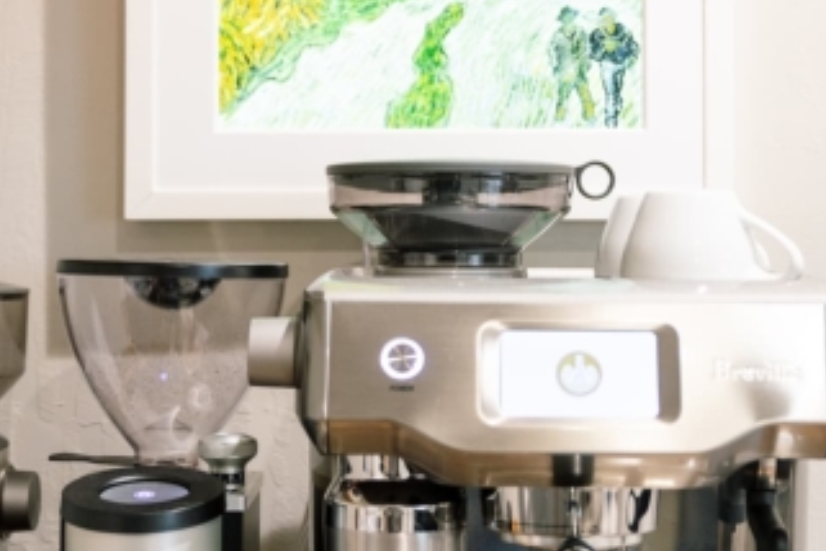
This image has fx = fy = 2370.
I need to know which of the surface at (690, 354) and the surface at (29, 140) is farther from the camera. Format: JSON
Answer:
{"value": "surface at (29, 140)"}
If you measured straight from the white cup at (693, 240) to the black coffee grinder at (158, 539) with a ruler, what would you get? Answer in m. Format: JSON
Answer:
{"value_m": 0.37}
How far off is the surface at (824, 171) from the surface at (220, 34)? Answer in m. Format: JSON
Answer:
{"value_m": 0.46}
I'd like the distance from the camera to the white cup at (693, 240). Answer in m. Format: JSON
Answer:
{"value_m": 1.43}
